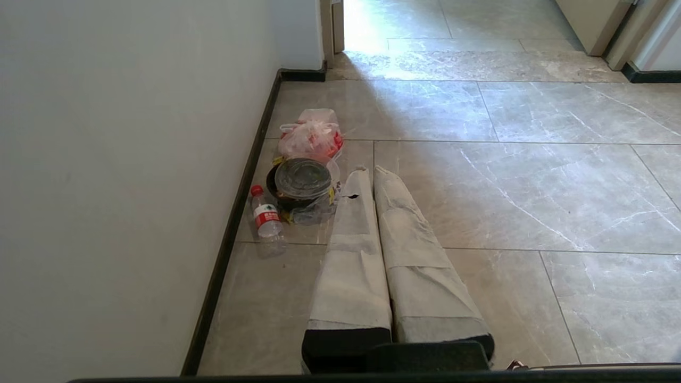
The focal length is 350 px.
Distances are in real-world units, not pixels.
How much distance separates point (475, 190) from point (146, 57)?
2.735 feet

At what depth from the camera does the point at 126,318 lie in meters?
0.490

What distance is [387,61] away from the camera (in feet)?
4.818

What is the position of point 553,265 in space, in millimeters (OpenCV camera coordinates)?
(498, 159, 812)

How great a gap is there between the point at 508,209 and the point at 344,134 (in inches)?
21.62

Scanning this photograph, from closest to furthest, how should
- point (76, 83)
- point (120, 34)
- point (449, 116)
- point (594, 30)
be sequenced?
point (76, 83)
point (120, 34)
point (449, 116)
point (594, 30)

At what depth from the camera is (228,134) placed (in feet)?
2.828

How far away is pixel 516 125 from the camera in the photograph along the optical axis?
116.0 cm

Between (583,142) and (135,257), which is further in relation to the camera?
(583,142)

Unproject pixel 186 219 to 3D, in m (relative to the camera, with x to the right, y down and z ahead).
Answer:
(-0.294, 0.043, 0.660)

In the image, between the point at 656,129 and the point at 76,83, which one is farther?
the point at 656,129

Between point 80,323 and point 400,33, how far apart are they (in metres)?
1.664

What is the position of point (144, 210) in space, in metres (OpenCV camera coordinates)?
(-0.301, 0.020, 0.530)

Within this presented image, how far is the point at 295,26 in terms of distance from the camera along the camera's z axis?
124.4cm

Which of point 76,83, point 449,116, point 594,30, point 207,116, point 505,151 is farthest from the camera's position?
point 594,30

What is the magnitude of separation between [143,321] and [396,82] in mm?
1175

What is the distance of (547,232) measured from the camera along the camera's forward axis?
87.4 cm

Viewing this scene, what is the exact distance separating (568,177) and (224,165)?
0.947 metres

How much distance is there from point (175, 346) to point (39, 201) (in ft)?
1.237

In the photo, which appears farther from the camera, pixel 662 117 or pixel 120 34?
pixel 662 117

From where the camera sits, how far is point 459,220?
91.0cm

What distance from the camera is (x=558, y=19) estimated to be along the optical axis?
1700 mm

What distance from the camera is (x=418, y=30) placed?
65.56 inches
